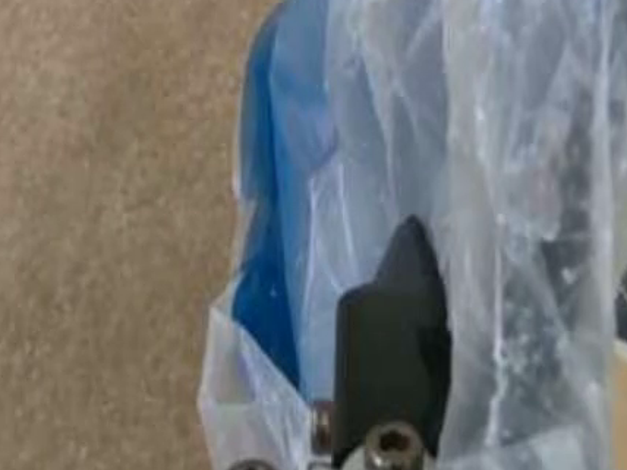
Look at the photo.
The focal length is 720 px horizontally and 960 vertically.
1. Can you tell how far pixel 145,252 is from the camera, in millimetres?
376 millimetres
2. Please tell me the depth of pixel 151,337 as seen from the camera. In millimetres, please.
362 millimetres
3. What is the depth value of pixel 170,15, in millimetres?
424 millimetres
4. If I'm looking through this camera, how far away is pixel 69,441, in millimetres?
343 millimetres
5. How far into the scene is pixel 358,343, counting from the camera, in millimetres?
119 millimetres
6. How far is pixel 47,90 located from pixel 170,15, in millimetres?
75 millimetres
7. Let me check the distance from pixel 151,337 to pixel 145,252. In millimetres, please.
35 millimetres
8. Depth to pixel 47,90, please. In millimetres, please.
403 millimetres
